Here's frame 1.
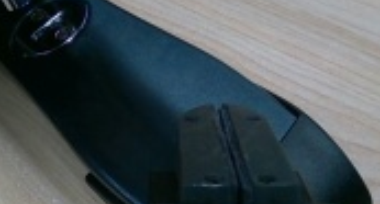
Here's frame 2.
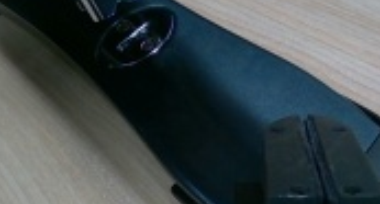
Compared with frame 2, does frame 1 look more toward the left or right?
right
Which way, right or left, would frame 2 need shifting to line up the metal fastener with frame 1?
left
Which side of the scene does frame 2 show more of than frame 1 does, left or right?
left
